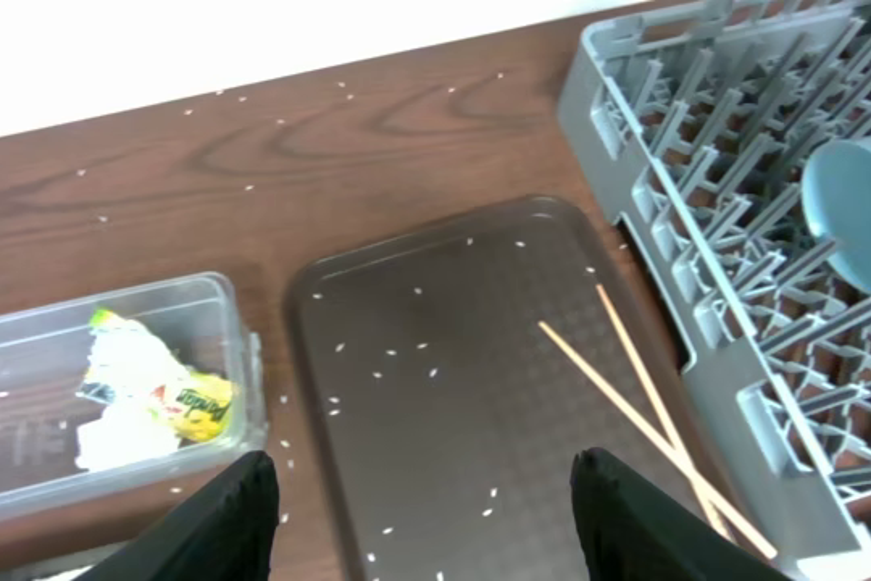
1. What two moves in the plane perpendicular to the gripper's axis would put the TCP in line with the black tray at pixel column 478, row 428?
1.7 inches to the right; 8.6 inches down
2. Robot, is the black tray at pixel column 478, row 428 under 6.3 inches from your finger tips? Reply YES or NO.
NO
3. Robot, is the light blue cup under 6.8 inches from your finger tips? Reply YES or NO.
NO
